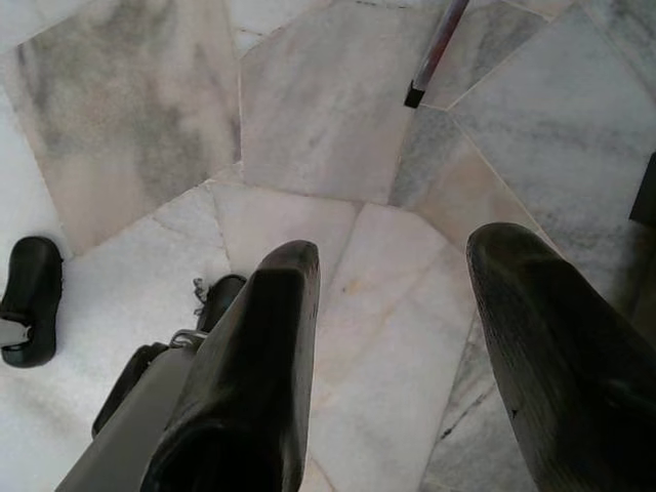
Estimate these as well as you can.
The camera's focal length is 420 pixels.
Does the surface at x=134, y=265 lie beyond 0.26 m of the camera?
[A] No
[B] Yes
B

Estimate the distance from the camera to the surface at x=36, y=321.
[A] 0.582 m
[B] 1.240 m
A

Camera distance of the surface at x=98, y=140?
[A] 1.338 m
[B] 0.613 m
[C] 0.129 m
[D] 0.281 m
B

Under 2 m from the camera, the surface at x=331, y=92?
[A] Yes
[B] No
A

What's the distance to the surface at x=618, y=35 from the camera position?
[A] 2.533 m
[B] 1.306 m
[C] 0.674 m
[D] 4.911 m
C

